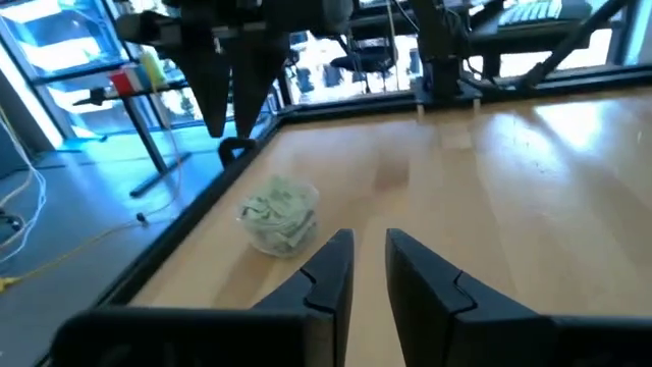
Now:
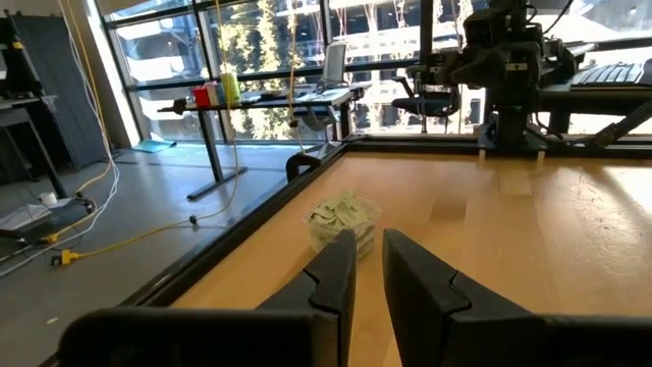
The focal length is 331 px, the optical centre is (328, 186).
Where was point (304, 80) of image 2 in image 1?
hidden
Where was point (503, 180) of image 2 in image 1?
[443, 136]
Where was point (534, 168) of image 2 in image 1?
[471, 118]
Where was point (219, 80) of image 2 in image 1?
[138, 61]
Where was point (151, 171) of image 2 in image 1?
[83, 172]
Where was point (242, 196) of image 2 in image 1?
[191, 183]
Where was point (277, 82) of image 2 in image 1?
hidden
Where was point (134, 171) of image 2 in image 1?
[64, 175]
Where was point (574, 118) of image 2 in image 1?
[503, 60]
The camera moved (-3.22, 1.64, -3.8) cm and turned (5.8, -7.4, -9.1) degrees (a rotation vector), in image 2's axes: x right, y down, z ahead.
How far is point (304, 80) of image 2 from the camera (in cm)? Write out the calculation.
In image 1: hidden, so can't triangulate
Depth by eye ≈ 345.7 cm
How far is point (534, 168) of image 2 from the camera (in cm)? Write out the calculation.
In image 1: (471, 118)
Lens distortion: small
With the camera's turn undone = (471, 118) rotated by (-5.8, 7.4, 9.1) degrees = (530, 177)
Disparity in y = 177 - 168 = 9 px, too small to triangulate
Depth by eye ≈ 61.2 cm
